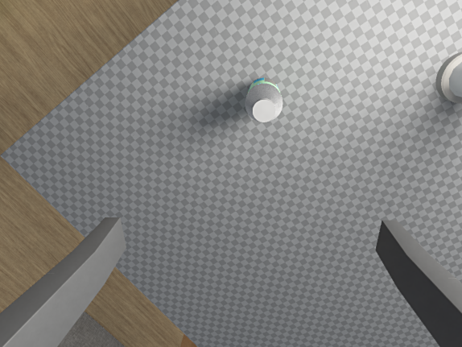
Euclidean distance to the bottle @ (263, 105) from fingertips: 27.0 cm
